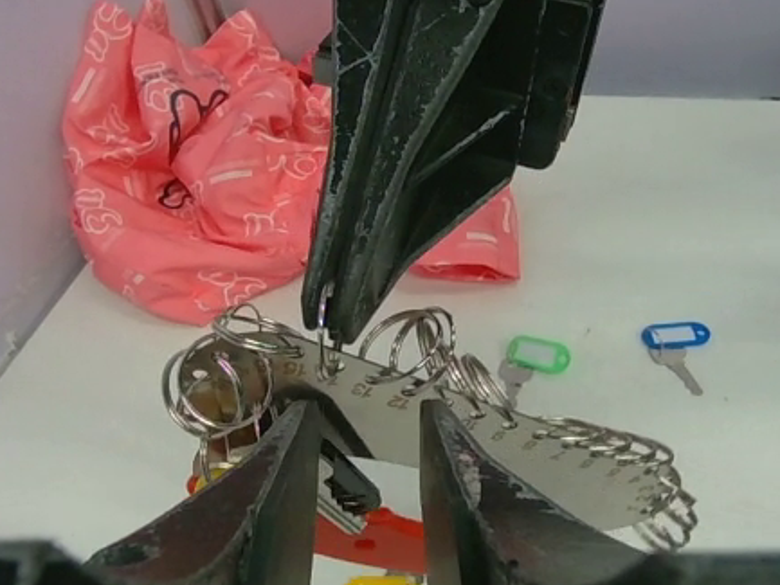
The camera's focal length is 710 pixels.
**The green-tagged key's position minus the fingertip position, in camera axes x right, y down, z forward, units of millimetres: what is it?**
119, 3, 380

